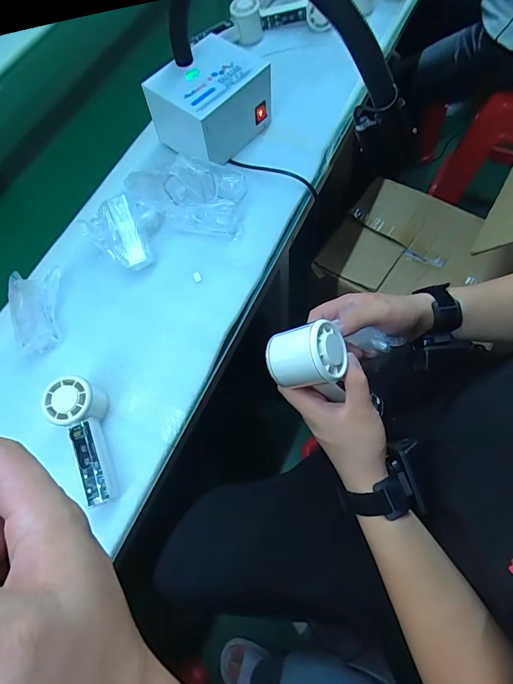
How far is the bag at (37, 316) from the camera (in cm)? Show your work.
Edge pixels: (33, 279), (35, 353)
True size ≈ 10.4 cm
Size in the image = √((35 − 33)² + (353 − 279)²) = 74 px
Focal length ≈ 380 px
Depth = focal length × true size / size in the image = 380 × 10.4 / 74 = 53.4 cm
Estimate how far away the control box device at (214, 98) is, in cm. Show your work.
Edge pixels: (211, 34), (212, 162)
True size ≈ 21.3 cm
Size in the image = √((212 − 211)² + (162 − 34)²) = 128 px
Depth = focal length × true size / size in the image = 380 × 21.3 / 128 = 63.2 cm
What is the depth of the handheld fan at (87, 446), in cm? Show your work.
Edge pixels: (60, 378), (115, 498)
True size ≈ 15.7 cm
Size in the image = √((115 − 60)² + (498 − 378)²) = 132 px
Depth = focal length × true size / size in the image = 380 × 15.7 / 132 = 45.2 cm
